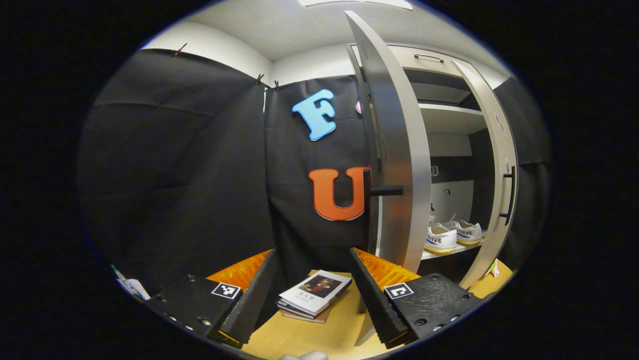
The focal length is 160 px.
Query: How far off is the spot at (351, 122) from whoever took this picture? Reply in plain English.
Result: Around 81.0 cm.
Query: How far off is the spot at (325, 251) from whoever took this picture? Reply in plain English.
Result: Around 85.6 cm.
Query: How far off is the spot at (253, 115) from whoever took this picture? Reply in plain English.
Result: Around 78.5 cm.
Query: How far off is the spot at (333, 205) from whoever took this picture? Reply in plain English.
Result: Around 84.8 cm.
